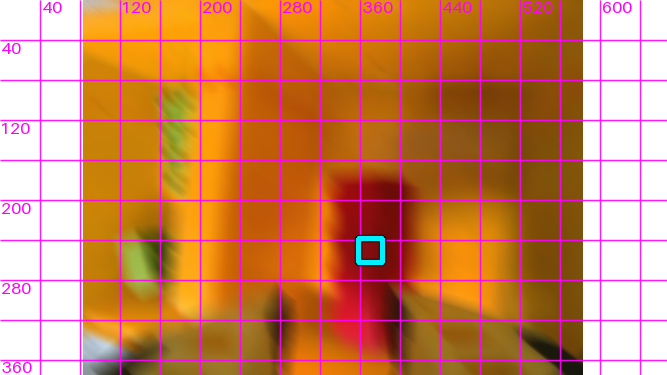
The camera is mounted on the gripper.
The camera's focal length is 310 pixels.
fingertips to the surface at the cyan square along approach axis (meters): 0.021
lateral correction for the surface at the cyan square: right
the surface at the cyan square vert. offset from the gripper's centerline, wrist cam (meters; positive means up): 0.004
